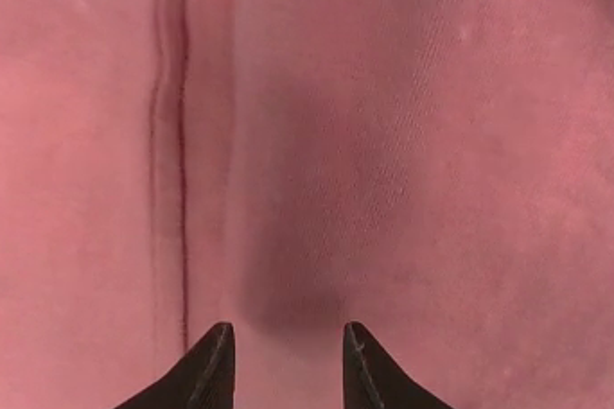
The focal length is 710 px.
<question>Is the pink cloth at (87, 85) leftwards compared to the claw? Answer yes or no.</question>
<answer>Yes.</answer>
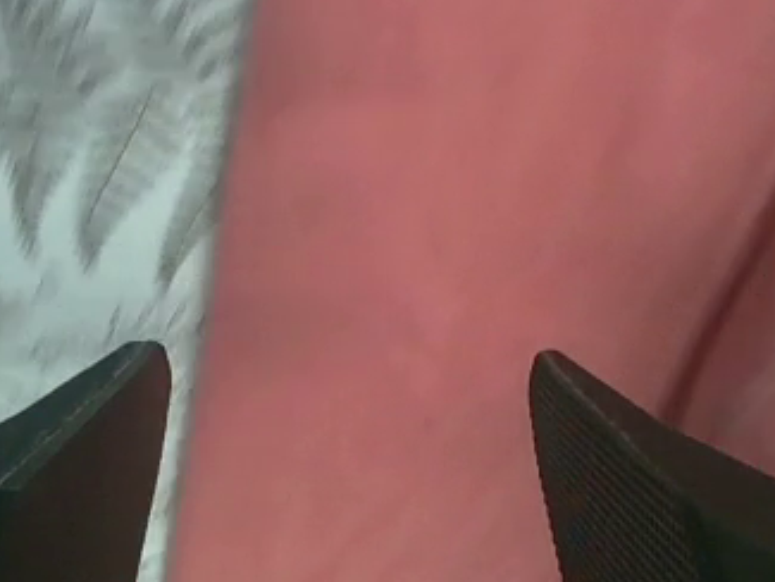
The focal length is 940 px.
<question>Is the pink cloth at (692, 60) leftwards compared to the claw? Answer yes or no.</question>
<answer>No.</answer>
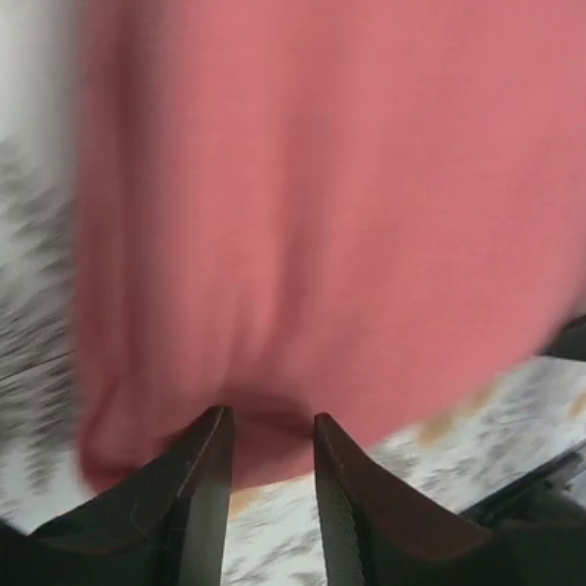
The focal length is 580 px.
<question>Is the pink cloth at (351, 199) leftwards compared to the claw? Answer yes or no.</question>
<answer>No.</answer>
